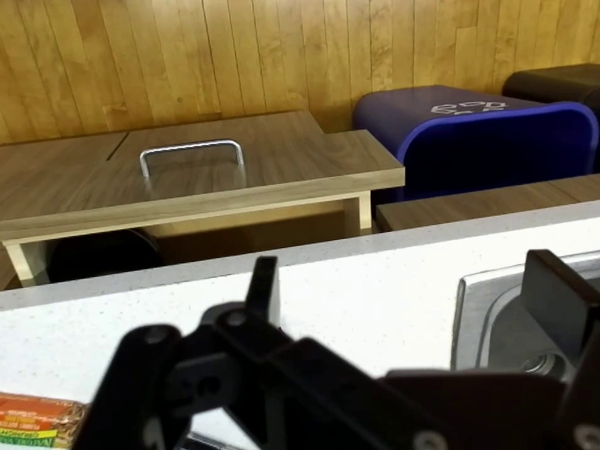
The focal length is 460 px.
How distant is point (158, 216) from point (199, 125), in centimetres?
Close to 71.1 centimetres.
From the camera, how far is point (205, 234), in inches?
Approximately 22.6 inches.
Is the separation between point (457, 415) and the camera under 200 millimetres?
Yes
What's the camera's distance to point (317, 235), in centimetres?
Approximately 59.6 centimetres.
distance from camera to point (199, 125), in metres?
Roughly 1.106 metres from the viewpoint.
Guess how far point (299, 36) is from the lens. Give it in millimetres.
Roughly 1143 millimetres from the viewpoint.
